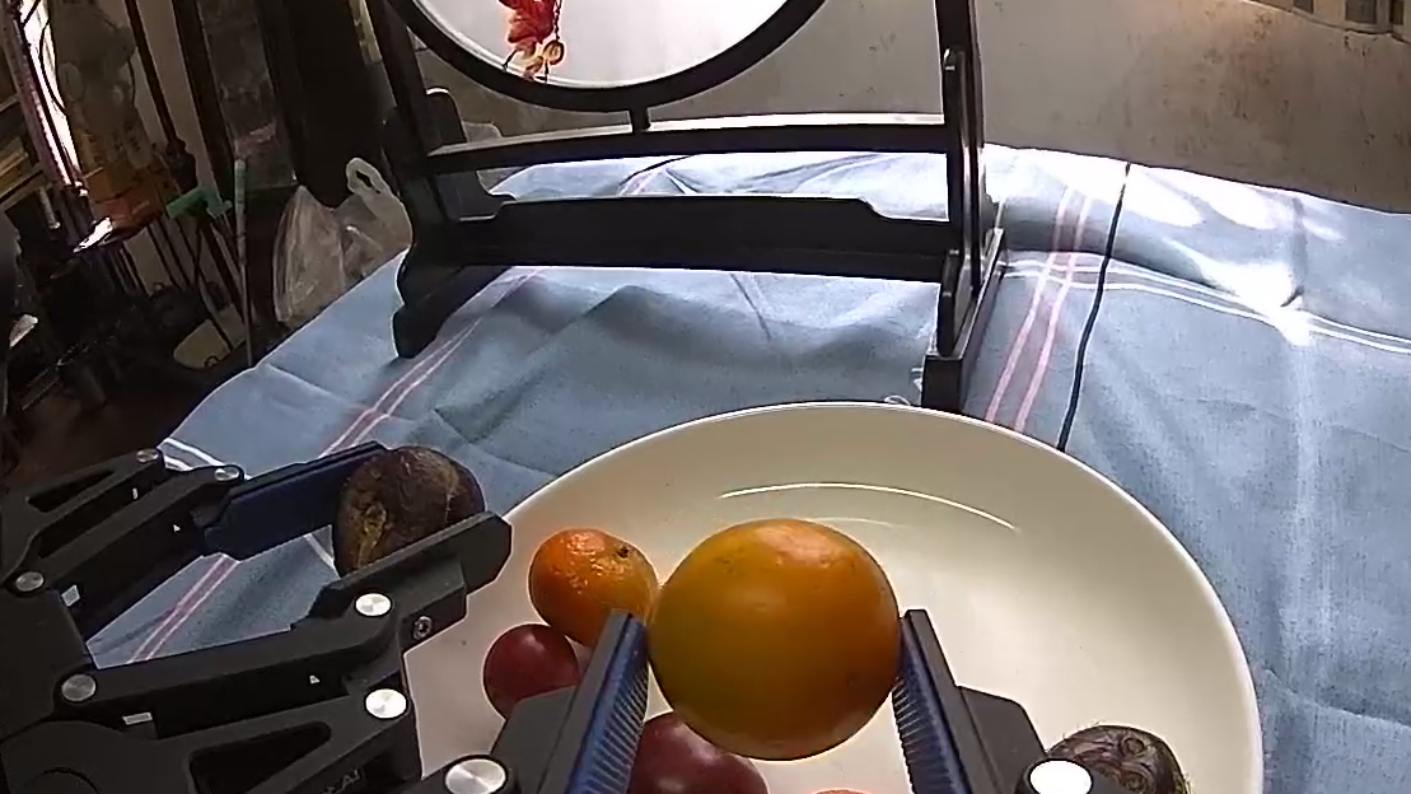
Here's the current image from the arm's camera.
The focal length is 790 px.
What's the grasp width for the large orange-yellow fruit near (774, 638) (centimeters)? Around 3.8cm, I'd say.
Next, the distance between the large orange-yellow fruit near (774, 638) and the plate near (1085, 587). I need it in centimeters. Looks like 16.0cm.
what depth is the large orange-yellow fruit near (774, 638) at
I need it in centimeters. 10.8cm from the camera.
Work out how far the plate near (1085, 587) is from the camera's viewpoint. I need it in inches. Maybe 9.1in.
